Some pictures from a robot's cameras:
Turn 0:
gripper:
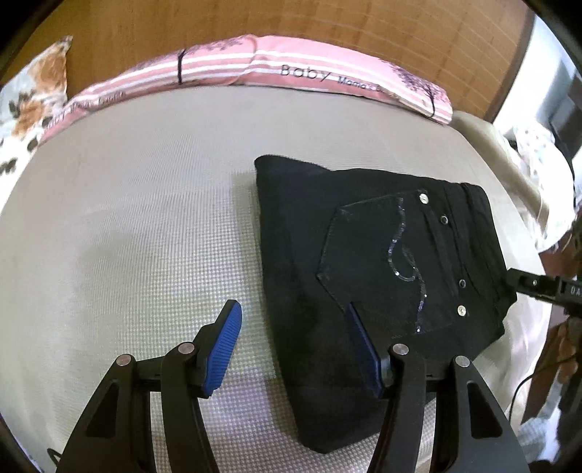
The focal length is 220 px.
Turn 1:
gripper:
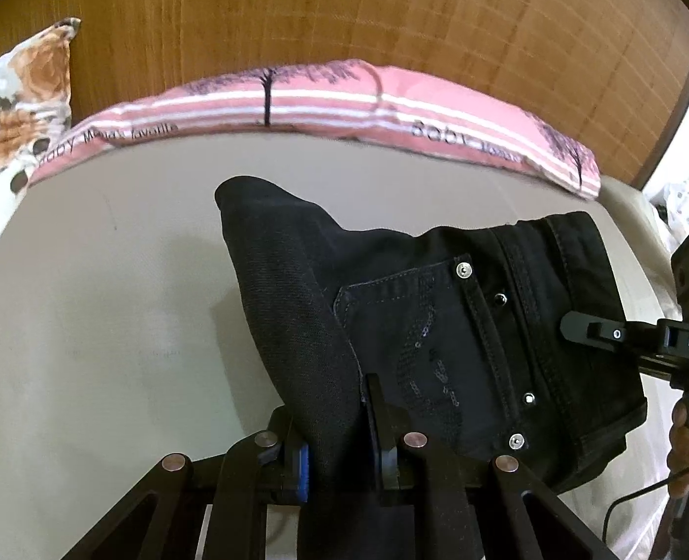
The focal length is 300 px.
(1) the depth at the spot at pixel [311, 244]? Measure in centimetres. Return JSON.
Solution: {"answer_cm": 13.4}
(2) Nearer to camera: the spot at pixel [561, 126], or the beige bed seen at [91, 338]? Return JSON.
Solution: {"answer": "beige bed seen at [91, 338]"}
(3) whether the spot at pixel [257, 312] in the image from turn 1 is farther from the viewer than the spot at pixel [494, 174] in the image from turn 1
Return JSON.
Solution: {"answer": false}
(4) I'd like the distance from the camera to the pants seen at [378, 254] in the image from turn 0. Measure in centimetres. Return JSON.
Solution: {"answer_cm": 16.1}
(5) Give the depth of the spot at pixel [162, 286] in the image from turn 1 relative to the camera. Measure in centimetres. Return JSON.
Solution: {"answer_cm": 21.8}
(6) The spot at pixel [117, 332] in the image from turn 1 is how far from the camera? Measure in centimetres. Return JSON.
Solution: {"answer_cm": 18.7}
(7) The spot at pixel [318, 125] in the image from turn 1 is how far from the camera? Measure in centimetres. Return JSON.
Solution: {"answer_cm": 35.8}
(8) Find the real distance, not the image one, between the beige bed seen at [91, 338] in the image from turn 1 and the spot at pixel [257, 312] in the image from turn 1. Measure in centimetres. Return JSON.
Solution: {"answer_cm": 18.8}
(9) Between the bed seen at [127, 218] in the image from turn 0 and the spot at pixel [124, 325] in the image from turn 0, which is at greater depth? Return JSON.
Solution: {"answer": "bed seen at [127, 218] in the image from turn 0"}
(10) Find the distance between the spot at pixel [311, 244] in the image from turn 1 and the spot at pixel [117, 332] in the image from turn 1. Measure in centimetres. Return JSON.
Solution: {"answer_cm": 18.1}
